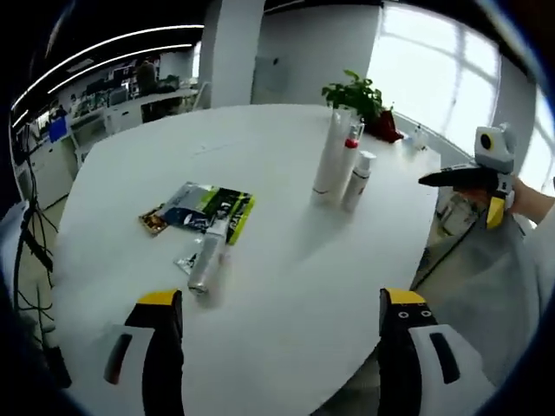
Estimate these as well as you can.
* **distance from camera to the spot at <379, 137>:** 93 centimeters
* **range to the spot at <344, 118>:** 26 centimeters
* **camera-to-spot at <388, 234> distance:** 32 centimeters
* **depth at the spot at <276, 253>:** 26 centimeters
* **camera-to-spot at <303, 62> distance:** 232 centimeters
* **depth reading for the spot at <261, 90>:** 317 centimeters
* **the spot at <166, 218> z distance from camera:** 27 centimeters
